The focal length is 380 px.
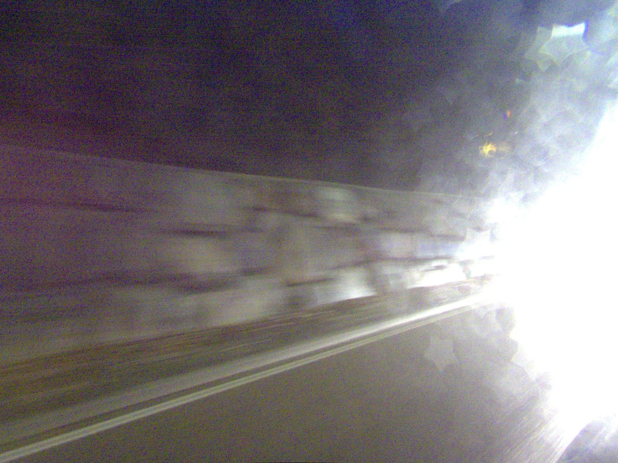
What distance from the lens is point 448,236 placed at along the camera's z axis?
10112mm

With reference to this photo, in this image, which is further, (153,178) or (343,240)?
(343,240)

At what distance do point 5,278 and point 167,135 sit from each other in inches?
224

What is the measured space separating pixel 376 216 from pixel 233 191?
11.3ft

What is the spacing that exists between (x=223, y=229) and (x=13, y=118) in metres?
4.86

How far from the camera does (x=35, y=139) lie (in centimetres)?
663

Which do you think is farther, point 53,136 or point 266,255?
point 53,136

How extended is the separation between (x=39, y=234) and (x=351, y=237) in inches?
197

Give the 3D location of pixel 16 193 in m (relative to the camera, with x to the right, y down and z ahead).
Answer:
(-2.92, -0.36, 3.74)

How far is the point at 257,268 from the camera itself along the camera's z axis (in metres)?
5.73

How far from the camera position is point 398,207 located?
27.8 ft

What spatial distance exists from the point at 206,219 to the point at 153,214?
69 cm

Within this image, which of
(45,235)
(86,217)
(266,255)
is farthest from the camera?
(266,255)

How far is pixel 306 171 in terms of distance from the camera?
11.6 meters

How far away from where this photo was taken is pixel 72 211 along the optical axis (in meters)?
4.11

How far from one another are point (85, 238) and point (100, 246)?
16 centimetres

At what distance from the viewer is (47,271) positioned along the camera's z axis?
12.6 ft

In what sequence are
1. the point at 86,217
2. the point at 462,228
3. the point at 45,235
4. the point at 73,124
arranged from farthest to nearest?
the point at 462,228, the point at 73,124, the point at 86,217, the point at 45,235

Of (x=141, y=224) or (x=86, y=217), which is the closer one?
(x=86, y=217)

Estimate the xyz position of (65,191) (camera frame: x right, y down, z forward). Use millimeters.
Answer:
(-2654, -422, 4087)

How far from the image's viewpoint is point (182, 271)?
4805mm

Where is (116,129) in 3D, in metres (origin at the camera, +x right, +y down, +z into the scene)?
(-4.13, -2.11, 8.06)

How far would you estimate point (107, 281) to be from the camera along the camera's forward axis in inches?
169
